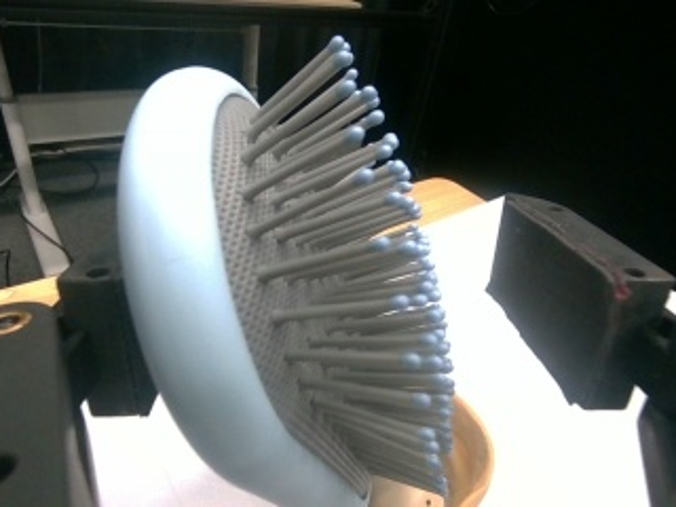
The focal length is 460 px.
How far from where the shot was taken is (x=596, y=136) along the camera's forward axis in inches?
44.83

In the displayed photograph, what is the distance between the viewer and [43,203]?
1457 mm

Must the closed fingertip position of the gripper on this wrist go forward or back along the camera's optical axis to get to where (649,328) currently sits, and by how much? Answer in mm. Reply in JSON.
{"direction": "back", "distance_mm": 25}

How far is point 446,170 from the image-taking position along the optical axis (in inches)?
61.18

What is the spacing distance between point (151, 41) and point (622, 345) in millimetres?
1649

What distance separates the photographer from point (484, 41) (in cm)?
134.9

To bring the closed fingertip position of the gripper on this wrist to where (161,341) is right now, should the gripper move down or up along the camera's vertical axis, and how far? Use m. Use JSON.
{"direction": "down", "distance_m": 0.018}

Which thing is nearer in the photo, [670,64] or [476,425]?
[476,425]

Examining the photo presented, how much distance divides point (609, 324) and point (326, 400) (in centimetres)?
5.4

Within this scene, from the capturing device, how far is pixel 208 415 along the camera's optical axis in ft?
0.231

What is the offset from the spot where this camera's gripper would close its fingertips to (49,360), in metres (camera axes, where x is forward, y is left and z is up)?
(-0.046, 0.042, -0.019)

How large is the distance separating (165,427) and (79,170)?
1788 millimetres

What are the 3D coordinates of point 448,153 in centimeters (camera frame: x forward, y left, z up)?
(152.9, -36.5, 33.2)

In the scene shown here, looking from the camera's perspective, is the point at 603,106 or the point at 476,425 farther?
the point at 603,106

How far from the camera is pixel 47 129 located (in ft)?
4.509

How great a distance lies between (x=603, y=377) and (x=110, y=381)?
0.091 metres

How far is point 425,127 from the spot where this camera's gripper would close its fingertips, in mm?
1447

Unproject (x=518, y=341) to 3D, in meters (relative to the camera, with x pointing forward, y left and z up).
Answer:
(0.356, -0.139, -0.068)

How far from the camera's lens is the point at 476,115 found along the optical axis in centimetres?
141.7

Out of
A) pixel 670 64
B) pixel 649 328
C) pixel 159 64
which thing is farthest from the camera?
pixel 159 64

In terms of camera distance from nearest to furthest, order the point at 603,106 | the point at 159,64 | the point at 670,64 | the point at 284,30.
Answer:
the point at 670,64 → the point at 603,106 → the point at 159,64 → the point at 284,30

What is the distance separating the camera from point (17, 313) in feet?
0.239

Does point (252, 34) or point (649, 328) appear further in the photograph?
point (252, 34)

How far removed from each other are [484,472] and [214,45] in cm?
167.0

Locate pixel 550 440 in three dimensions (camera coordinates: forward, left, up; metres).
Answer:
(0.287, -0.132, -0.116)

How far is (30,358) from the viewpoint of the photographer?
62 mm

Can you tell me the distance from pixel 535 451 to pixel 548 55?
120.8 cm
